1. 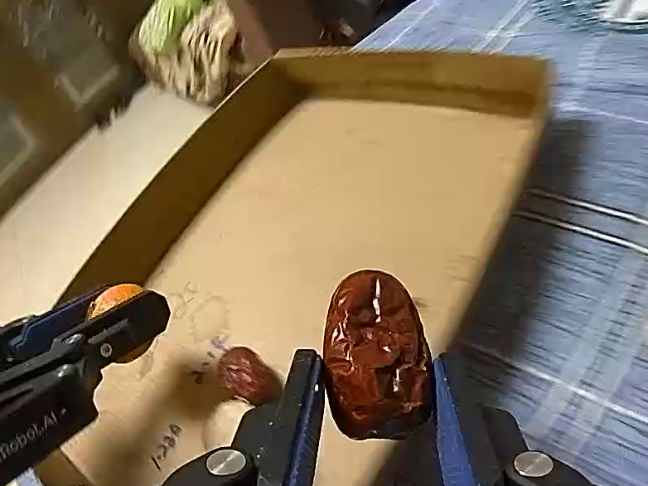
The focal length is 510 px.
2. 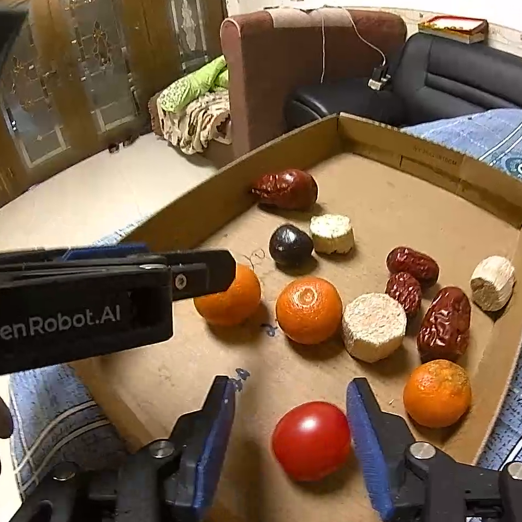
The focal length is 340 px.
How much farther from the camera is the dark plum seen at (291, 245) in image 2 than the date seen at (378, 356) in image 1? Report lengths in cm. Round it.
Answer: 8 cm
